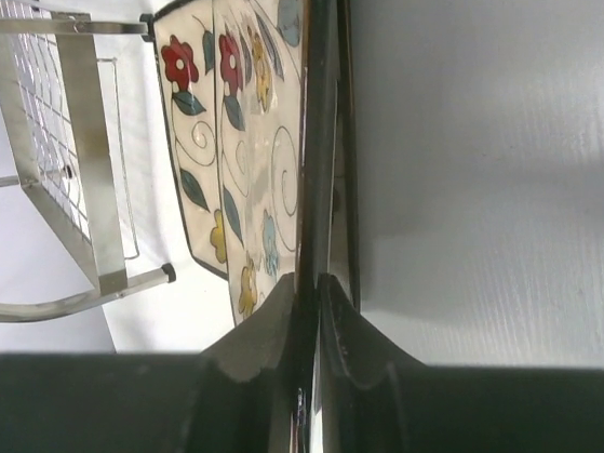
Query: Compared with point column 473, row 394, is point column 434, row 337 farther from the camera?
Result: Yes
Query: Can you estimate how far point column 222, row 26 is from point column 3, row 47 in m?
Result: 0.515
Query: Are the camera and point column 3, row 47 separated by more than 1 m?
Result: No
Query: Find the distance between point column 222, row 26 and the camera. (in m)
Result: 0.265
